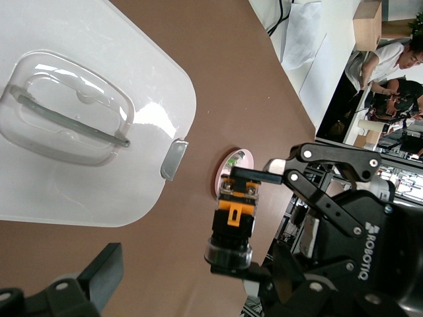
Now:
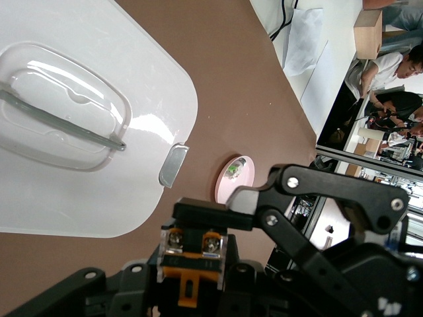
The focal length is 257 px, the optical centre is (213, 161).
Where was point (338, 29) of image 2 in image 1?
[336, 21]
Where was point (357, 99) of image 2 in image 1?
[357, 91]
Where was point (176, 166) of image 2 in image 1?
[177, 160]
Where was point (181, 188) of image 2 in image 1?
[182, 181]
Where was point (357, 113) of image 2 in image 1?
[357, 105]
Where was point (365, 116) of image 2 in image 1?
[365, 108]
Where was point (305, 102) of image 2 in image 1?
[304, 95]
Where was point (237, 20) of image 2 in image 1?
[235, 17]
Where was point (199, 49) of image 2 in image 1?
[198, 46]
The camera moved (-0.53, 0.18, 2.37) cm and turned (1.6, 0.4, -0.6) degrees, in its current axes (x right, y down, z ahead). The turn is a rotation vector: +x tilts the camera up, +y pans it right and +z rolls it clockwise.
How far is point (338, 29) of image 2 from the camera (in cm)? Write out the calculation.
In image 1: (336, 21)
Lens distortion: small
Without the rotation = (336, 21) rotated by (-1.6, -0.4, 0.6) degrees = (333, 32)
Parallax in x = 333 - 338 = -5 px, too small to triangulate
Depth: about 108.1 cm
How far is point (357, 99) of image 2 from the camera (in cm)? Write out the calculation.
In image 1: (357, 91)
Lens distortion: small
Without the rotation = (357, 91) rotated by (-1.6, -0.4, 0.6) degrees = (354, 100)
Parallax in x = 354 - 357 = -3 px, too small to triangulate
Depth: about 208.6 cm
